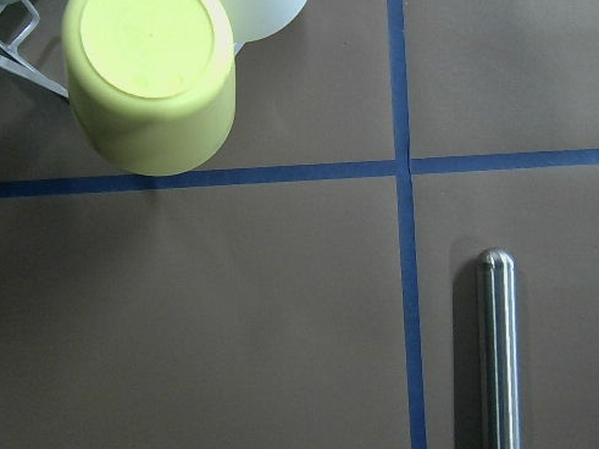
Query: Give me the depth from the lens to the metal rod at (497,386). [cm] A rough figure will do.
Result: The metal rod at (497,386) sits about 34 cm away.
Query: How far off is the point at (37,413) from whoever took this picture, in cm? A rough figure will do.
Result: Approximately 36 cm.
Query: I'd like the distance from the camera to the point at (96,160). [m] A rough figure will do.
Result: I'd say 0.35 m.
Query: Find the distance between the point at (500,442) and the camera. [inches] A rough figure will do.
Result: Around 14 in.
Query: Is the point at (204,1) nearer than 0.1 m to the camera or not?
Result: Nope
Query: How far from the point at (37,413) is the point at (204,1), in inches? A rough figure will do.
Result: Roughly 11 in.
